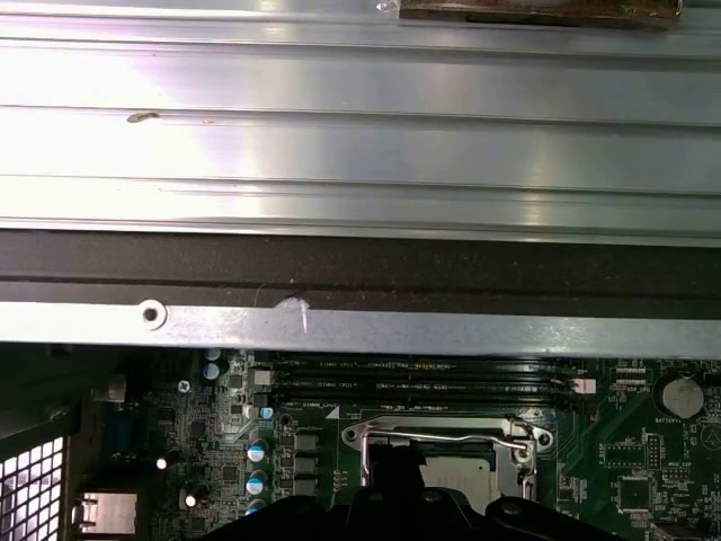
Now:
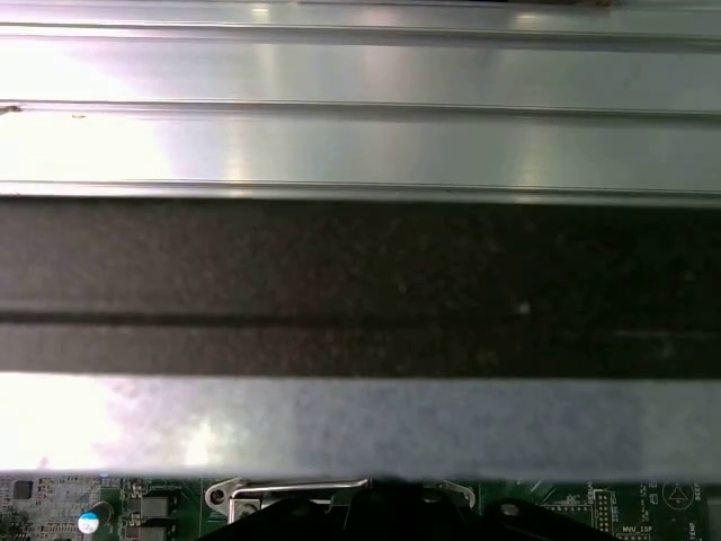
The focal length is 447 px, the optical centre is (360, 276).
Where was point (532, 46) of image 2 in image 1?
[595, 66]
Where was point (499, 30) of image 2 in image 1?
[568, 52]
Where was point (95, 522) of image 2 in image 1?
[261, 452]
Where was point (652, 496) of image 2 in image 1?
[692, 439]
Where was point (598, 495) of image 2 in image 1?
[650, 438]
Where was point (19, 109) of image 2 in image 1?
[157, 116]
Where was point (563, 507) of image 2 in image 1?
[622, 447]
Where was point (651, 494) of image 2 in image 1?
[692, 437]
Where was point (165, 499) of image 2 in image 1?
[311, 436]
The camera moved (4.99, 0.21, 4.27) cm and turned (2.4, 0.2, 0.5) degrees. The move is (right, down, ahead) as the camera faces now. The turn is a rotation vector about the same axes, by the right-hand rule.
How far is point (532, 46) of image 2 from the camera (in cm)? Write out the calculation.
Match in image 1: (595, 66)
Lens distortion: small
Without the rotation = (595, 66) rotated by (-2.4, -0.2, -0.5) degrees = (587, 87)
Shift in x = 587 - 532 = 55 px
Pixels from centre = 587 - 360 = 227 px
Depth = (focal length × move right - pixels from centre × move ahead) / shift = (447 × 4.99 - 227 × 4.27) / 55 = (2230.53 - 969.29) / 55 = 1261.24 / 55 = 22.9 cm
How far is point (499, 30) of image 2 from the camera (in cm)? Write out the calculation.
Match in image 1: (568, 52)
Lens distortion: small
Without the rotation = (568, 52) rotated by (-2.4, -0.2, -0.5) degrees = (560, 74)
Shift in x = 560 - 499 = 61 px
Pixels from centre = 560 - 360 = 200 px
Depth = (focal length × move right - pixels from centre × move ahead) / shift = (447 × 4.99 - 200 × 4.27) / 61 = (2230.53 - 854) / 61 = 1376.53 / 61 = 22.6 cm
